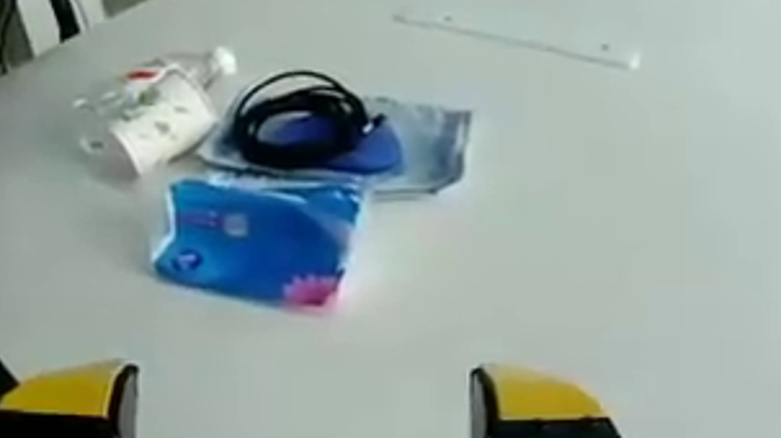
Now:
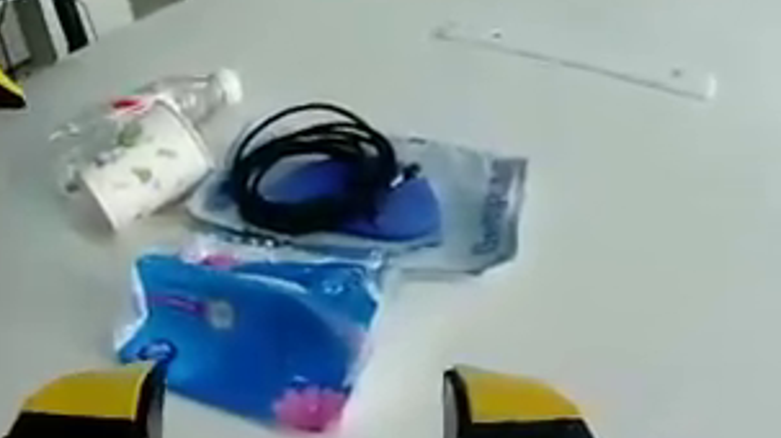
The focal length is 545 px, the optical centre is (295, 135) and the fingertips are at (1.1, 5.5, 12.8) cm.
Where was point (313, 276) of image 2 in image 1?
[310, 192]
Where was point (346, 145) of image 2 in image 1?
[325, 104]
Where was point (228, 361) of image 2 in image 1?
[244, 261]
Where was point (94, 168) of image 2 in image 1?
[121, 123]
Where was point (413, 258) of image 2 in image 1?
[383, 184]
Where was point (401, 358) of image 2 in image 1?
[380, 254]
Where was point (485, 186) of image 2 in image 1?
[438, 131]
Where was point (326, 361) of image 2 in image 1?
[322, 254]
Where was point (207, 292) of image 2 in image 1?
[226, 208]
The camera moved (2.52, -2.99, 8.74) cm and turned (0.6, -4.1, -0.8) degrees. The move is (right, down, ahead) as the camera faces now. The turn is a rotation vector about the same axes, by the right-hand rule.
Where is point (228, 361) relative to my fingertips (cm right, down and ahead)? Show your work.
Same point in image 1: (244, 261)
Lens distortion: too large to triangulate
Depth by eye: about 25.7 cm
Right of the camera: about -3.4 cm
Down from the camera: about 11.5 cm
Offset = (right, down, depth) - fingertips = (-3.4, 11.5, 25.7) - (1.1, 5.5, 12.8) = (-4.5, 6.0, 12.9) cm
Would closing now pinch that exact spot? no
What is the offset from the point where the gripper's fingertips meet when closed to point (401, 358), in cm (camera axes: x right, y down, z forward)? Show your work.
Same point in image 1: (380, 254)
Lens distortion: too large to triangulate
Depth by eye: about 25.3 cm
Right of the camera: about 5.3 cm
Down from the camera: about 11.2 cm
Offset = (right, down, depth) - fingertips = (5.3, 11.2, 25.3) - (1.1, 5.5, 12.8) = (4.2, 5.7, 12.5) cm
Would closing now pinch that exact spot? no
